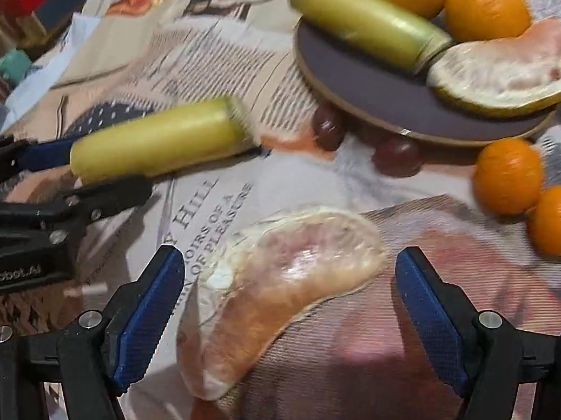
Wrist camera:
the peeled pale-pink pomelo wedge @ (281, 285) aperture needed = 4 cm
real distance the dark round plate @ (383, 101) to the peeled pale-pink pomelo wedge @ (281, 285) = 12 cm
